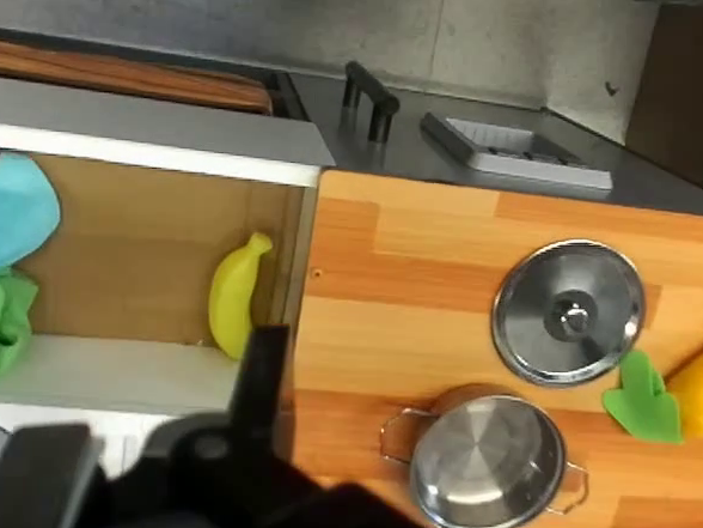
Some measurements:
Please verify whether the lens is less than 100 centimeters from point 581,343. yes
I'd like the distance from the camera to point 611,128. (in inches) 44.3 inches
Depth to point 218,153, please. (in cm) 51.3 centimeters
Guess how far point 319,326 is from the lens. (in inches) 20.4 inches
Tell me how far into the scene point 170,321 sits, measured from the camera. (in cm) 61.6 centimeters
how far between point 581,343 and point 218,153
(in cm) 24.9 centimeters
